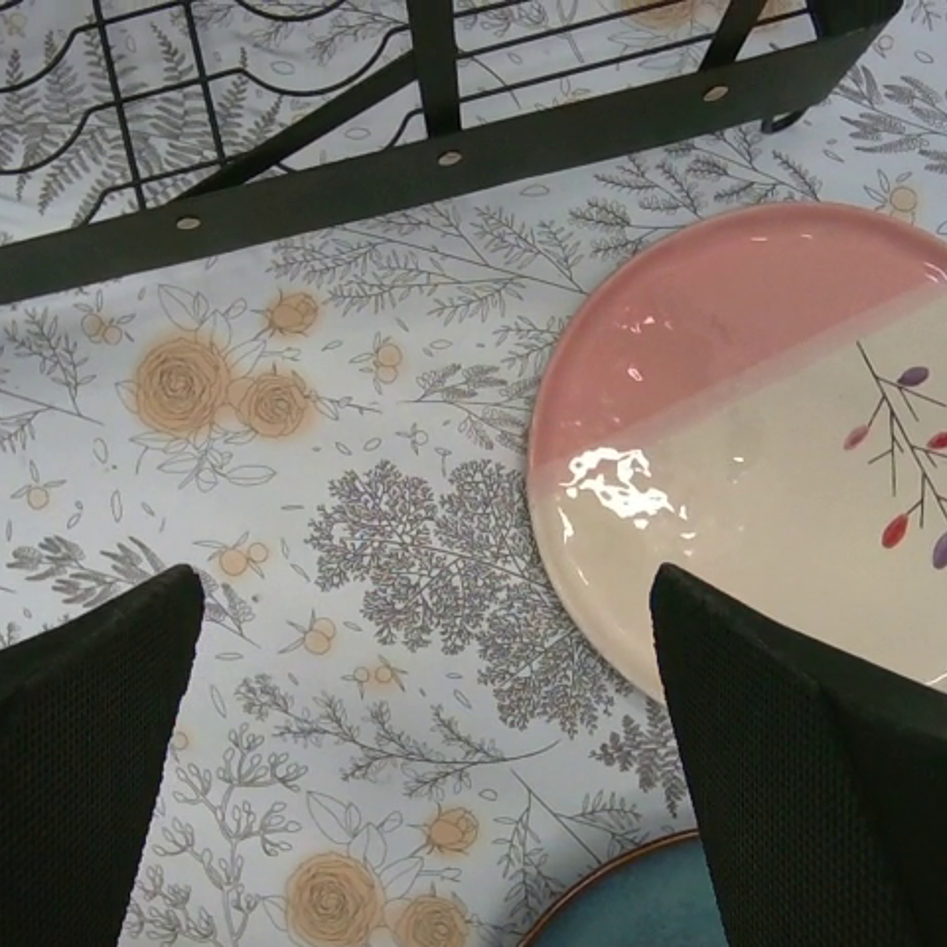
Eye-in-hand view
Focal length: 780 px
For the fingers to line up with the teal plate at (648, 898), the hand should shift 0.08 m to the right.
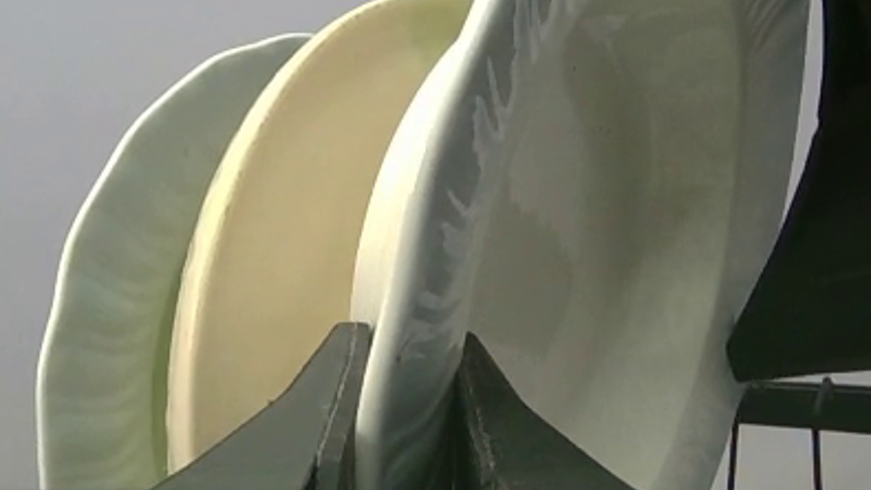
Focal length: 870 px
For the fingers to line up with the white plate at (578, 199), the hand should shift 0.04 m to the right.
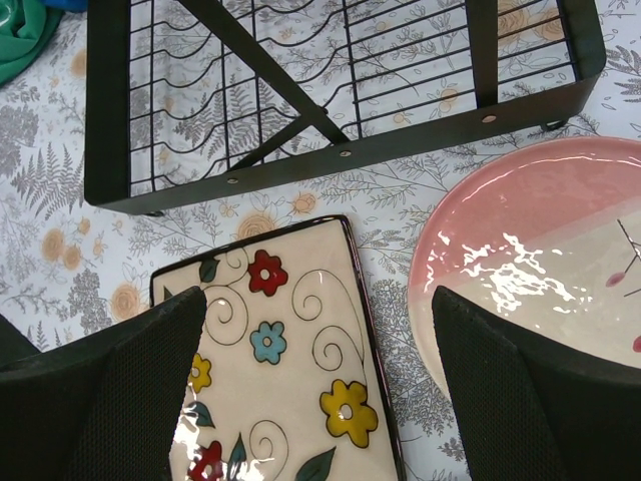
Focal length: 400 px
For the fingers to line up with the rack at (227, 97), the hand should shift 0.09 m to the left.
